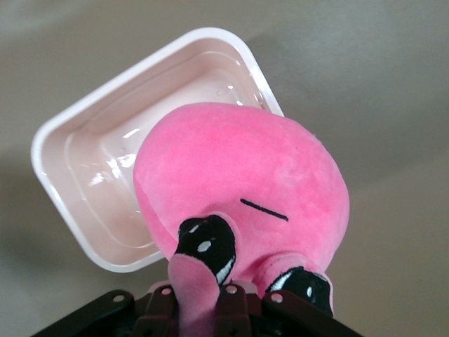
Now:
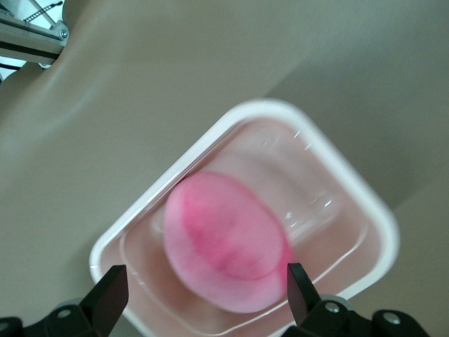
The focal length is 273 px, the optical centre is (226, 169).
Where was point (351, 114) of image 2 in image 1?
[295, 83]
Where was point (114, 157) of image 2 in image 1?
[80, 73]
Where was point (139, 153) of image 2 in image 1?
[106, 75]
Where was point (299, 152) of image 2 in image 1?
[246, 101]
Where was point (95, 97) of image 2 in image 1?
[76, 12]
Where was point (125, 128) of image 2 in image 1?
[98, 48]
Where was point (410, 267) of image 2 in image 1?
hidden
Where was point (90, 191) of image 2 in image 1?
[48, 101]
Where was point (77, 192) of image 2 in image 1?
[34, 99]
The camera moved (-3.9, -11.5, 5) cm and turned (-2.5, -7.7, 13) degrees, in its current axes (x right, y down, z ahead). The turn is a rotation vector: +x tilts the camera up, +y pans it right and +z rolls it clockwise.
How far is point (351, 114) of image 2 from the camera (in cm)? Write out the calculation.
Same point in image 1: (295, 83)
Lens distortion: small
Corrected for the turn = (295, 83) rotated by (2.5, 7.7, -13) degrees = (313, 48)
Parallax in y = 48 - 114 = -66 px
Pixels from centre = 48 - 169 = -121 px
Depth = (focal length × move down - pixels from centre × move ahead) / parallax = (273 × (-11.5) - (-121) × 5) / (-66) = (-3139.5 - (-605)) / (-66) = -2534.5 / (-66) = 38.4 cm
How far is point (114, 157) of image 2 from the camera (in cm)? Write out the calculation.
Same point in image 1: (80, 73)
Lens distortion: small
Corrected for the turn = (80, 73) rotated by (2.5, 7.7, -13) degrees = (105, 96)
Parallax in y = 96 - 157 = -61 px
Pixels from centre = 96 - 169 = -73 px
Depth = (focal length × move down - pixels from centre × move ahead) / parallax = (273 × (-11.5) - (-73) × 5) / (-61) = (-3139.5 - (-365)) / (-61) = -2774.5 / (-61) = 45.5 cm
